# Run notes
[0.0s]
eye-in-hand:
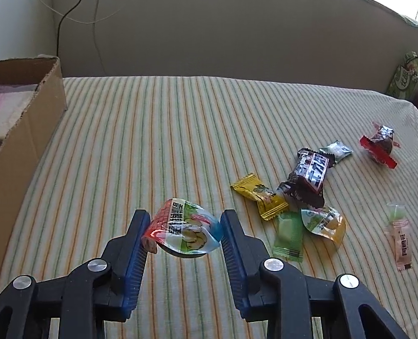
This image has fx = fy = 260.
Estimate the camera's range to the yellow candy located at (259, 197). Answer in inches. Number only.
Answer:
7.8
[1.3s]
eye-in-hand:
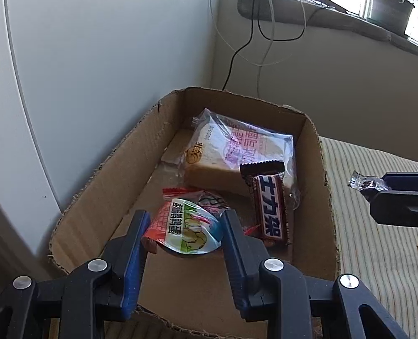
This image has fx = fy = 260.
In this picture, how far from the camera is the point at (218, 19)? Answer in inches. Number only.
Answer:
22.8
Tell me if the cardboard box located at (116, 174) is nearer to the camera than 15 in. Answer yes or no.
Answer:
yes
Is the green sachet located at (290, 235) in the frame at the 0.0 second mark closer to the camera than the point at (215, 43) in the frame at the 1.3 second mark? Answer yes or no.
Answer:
yes
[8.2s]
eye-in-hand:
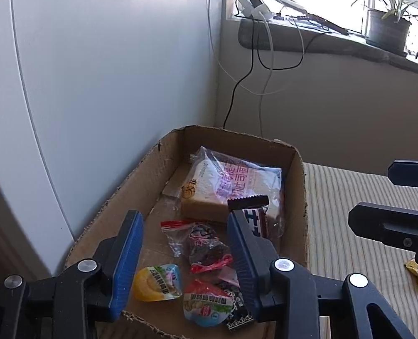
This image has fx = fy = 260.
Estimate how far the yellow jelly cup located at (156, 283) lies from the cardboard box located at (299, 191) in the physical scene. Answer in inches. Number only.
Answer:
6.8
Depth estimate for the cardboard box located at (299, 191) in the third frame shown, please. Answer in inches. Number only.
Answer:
10.4
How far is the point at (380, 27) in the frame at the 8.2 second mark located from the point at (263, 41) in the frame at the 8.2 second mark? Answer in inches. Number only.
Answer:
14.9
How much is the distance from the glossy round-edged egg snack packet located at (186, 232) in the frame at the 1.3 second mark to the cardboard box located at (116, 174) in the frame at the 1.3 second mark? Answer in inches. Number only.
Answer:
4.5
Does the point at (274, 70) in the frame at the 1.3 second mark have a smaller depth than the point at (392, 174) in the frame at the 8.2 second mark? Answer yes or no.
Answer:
no
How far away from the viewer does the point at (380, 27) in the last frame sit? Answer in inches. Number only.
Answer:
21.0
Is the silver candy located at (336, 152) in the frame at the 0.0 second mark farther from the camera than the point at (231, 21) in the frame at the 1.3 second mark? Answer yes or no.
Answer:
no
